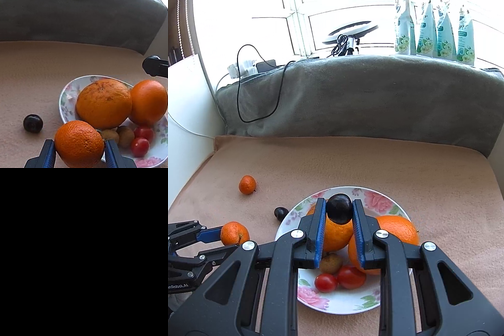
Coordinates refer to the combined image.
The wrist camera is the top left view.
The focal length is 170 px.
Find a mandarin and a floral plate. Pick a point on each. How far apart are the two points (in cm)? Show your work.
Mandarin: at (79, 144), depth ~ 10.2 cm
Floral plate: at (65, 93), depth ~ 23.3 cm
Offset across the image ~ 4.1 cm
Depth offset = 23.3 - 10.2 = 13.1 cm
Distance = sqrt(offset across the image**2 + depth offset**2) = sqrt(4.1**2 + 13.1**2) = 13.7 cm
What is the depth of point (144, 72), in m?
0.424
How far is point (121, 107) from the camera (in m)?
0.202
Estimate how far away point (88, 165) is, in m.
0.105
